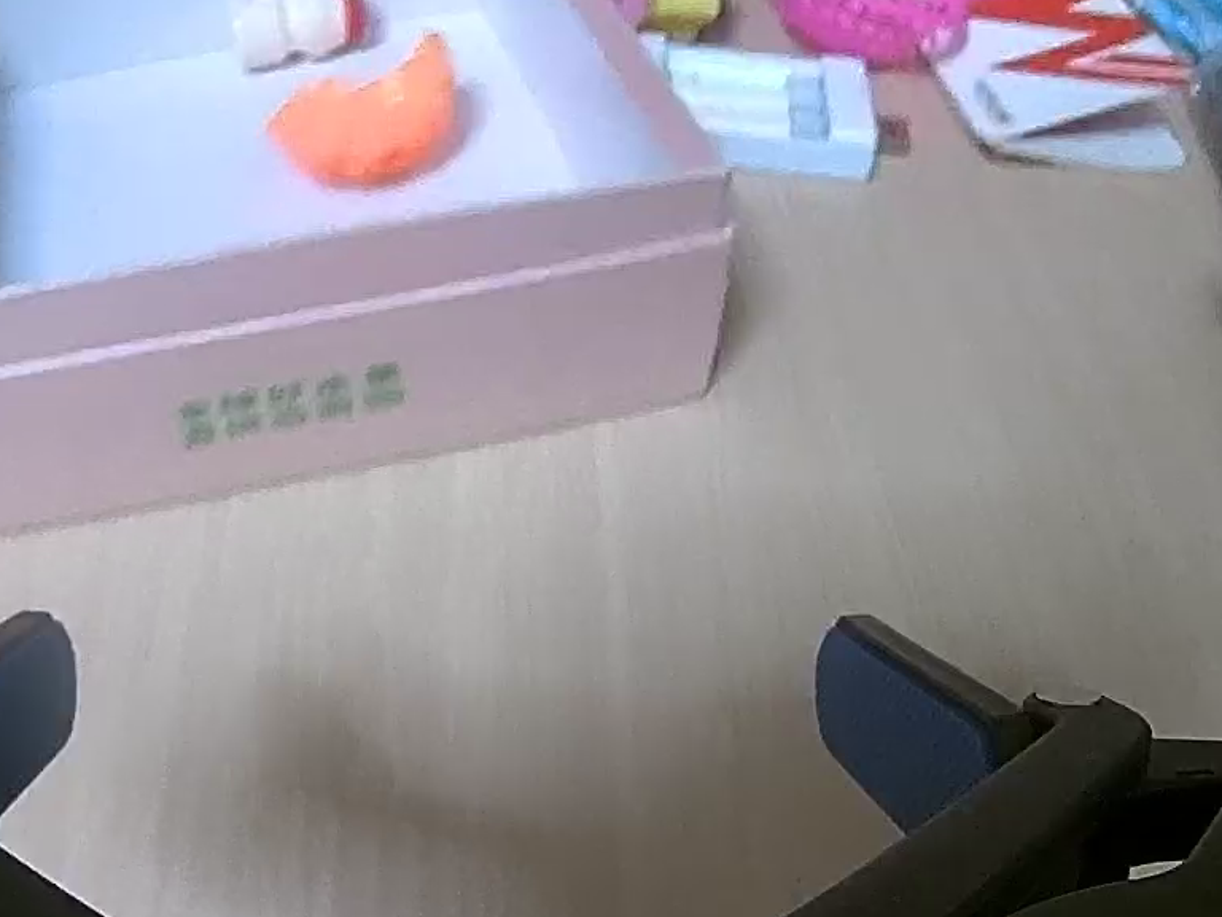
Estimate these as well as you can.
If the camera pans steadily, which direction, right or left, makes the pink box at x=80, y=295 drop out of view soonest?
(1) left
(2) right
(2) right
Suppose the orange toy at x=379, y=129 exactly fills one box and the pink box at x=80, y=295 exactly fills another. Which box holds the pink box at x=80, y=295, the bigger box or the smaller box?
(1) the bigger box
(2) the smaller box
(1) the bigger box
